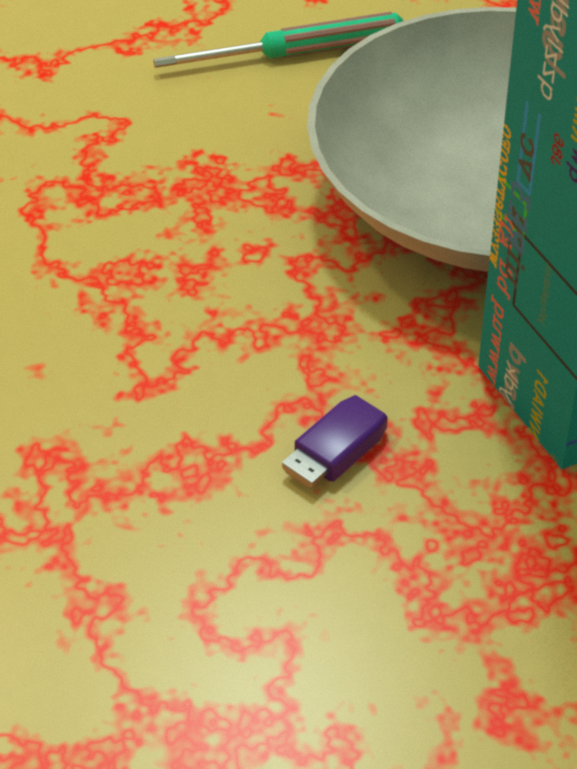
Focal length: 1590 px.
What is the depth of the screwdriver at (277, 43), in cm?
70.0
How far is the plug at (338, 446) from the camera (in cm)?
57.8
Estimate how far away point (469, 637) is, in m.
0.516
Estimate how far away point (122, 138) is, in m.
0.696
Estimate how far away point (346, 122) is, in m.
0.666
